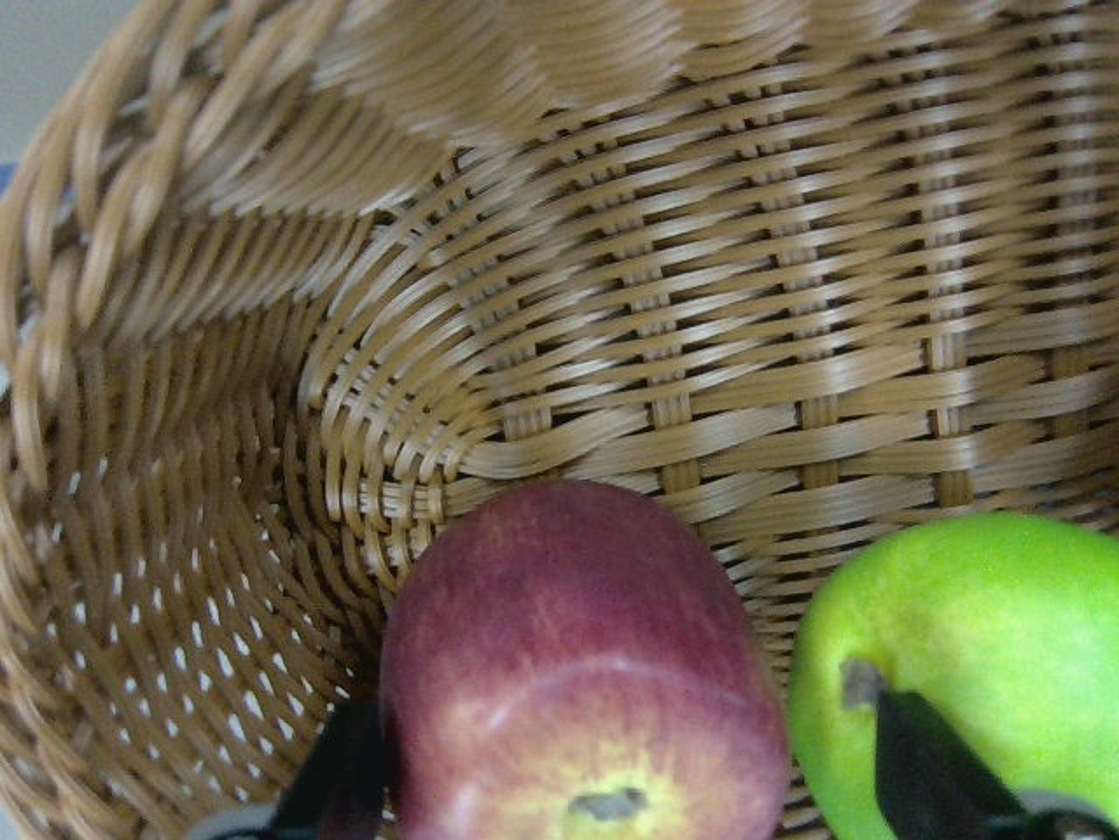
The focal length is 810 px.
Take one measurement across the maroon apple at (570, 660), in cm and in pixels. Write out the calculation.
Real size ≈ 6.9 cm
Edges: (382, 660), (764, 660)
Size in pixels = 764 − 382 = 382 px
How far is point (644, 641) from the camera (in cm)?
13.2
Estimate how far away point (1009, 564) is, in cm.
14.4
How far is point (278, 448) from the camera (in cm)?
17.8
